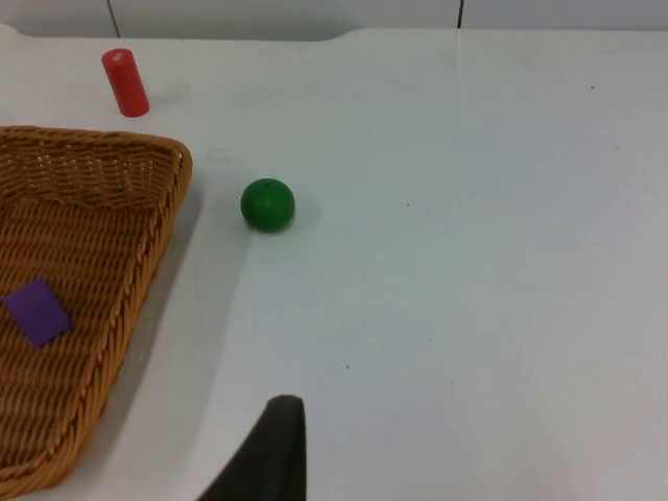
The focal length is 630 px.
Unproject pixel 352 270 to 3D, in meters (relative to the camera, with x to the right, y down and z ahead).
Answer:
(0.015, 0.002, 0.486)

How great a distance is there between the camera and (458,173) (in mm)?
558

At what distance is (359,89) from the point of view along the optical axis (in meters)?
0.648

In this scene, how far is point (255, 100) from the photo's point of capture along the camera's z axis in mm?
639

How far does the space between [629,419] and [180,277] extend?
0.325 m

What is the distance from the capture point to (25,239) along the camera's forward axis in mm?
507

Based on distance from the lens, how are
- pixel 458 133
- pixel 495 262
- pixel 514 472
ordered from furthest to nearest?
pixel 458 133 → pixel 495 262 → pixel 514 472

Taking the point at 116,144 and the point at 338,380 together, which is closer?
the point at 338,380

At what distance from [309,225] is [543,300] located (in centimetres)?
19.0

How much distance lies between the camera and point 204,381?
42.5cm

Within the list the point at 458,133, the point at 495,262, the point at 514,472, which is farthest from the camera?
the point at 458,133

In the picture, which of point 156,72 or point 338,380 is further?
point 156,72

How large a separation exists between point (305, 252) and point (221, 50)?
32.0 centimetres

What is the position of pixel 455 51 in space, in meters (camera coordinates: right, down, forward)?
(0.132, -0.234, 0.688)

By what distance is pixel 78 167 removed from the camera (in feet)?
1.742

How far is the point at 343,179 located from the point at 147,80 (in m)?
0.258

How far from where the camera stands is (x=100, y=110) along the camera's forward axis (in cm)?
63.5

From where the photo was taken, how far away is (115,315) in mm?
394

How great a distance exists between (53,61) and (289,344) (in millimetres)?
465

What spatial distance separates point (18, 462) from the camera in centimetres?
38.1

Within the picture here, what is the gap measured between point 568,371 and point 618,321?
0.193 feet

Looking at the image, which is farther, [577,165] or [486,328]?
[577,165]

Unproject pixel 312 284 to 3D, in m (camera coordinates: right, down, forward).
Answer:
(-0.015, 0.012, 0.478)
